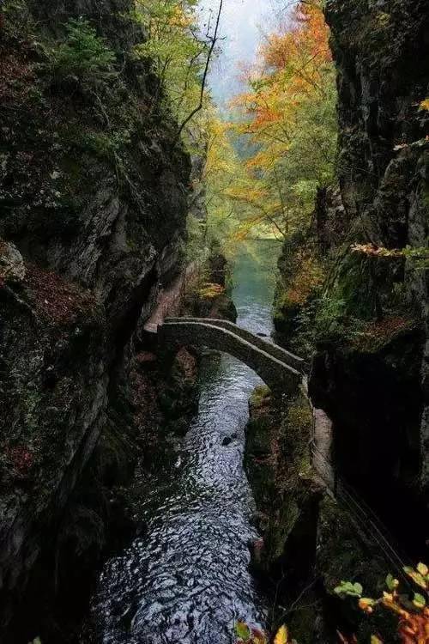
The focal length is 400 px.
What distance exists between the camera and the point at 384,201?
8.37m

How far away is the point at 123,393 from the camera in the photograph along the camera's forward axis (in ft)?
50.4

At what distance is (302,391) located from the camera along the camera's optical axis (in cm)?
1497

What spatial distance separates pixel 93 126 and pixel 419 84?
7392 millimetres

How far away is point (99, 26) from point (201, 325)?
11.6 meters

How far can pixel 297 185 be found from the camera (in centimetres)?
1722

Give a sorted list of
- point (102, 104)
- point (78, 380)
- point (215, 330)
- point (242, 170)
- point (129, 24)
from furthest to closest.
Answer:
point (242, 170) > point (215, 330) > point (129, 24) > point (102, 104) > point (78, 380)

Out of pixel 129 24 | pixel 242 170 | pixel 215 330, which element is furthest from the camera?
pixel 242 170

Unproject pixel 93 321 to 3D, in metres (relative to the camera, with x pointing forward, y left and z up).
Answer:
(8.34, 2.53, 0.01)

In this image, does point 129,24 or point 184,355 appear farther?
point 184,355

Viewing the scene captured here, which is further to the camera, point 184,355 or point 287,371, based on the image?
point 184,355

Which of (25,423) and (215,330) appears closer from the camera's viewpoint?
(25,423)

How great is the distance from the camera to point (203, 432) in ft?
59.1

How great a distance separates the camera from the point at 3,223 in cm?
740

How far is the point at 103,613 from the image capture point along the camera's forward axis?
957 cm

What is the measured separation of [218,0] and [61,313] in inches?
469

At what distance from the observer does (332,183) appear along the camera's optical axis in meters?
16.0

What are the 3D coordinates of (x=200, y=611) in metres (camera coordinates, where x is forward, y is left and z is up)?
(9.66, 0.34, -7.05)

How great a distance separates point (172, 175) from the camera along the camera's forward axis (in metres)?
14.3

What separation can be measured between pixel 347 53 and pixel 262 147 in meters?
13.8

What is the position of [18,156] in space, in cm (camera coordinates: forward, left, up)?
(778, 384, 323)

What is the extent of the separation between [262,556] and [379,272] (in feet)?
26.6

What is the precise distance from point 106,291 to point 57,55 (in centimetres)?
564
